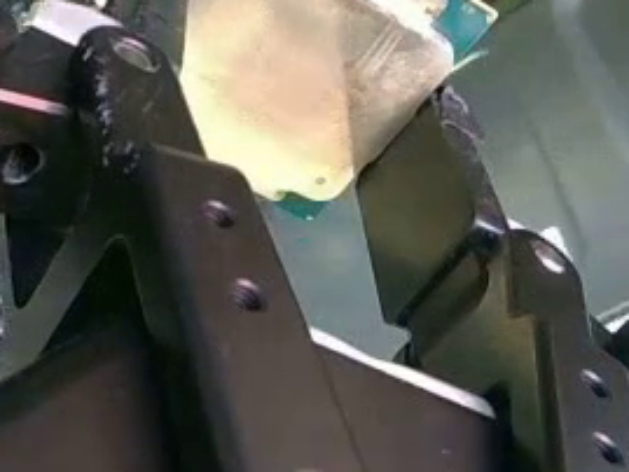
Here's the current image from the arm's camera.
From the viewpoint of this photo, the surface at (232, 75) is 14.3 cm away.
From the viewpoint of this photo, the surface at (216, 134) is 15.0 cm away.
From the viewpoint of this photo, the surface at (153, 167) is 8.8 cm away.
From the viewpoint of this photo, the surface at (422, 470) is 8.4 cm away.
